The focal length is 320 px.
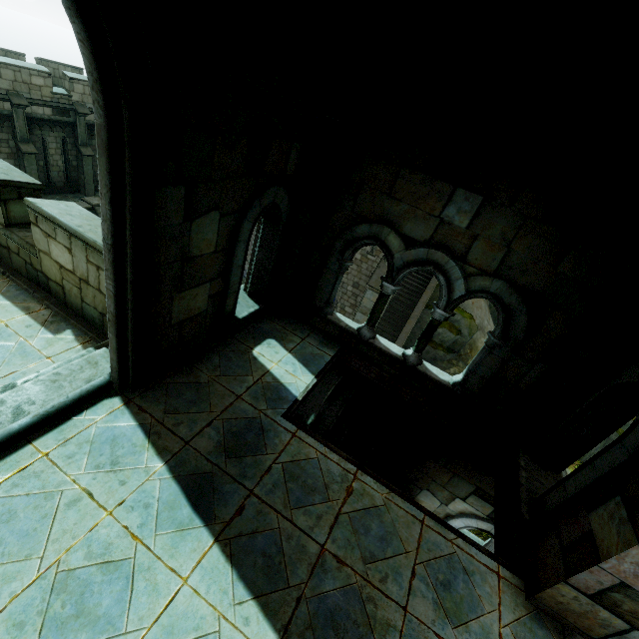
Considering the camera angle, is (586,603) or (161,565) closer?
(161,565)

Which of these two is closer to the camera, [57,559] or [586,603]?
[57,559]

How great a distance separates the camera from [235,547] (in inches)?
121

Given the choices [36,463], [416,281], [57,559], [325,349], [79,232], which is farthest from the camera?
[416,281]

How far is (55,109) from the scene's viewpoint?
16359 millimetres

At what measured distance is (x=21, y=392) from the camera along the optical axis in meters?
3.53

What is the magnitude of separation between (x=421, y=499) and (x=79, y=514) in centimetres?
629

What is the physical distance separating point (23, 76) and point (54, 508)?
20905 millimetres

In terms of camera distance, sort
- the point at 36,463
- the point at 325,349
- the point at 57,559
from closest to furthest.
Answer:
the point at 57,559
the point at 36,463
the point at 325,349

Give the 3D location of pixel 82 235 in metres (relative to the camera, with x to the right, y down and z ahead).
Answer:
(-3.21, -1.14, 4.32)

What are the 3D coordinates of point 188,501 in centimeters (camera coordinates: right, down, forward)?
(-134, 186, 327)

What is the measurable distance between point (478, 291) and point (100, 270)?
5.49m

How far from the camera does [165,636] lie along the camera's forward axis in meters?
2.47

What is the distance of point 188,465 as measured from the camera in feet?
11.6

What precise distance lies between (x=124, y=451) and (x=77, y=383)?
1084 mm

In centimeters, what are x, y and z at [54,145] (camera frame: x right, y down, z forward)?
(-1433, -942, 1727)

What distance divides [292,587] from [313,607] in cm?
24

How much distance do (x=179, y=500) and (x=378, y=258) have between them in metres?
16.1

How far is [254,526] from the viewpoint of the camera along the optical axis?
3270 millimetres

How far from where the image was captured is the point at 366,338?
600 centimetres

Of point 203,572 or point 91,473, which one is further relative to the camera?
point 91,473

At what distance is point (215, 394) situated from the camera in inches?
174

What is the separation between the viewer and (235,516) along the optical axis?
329cm
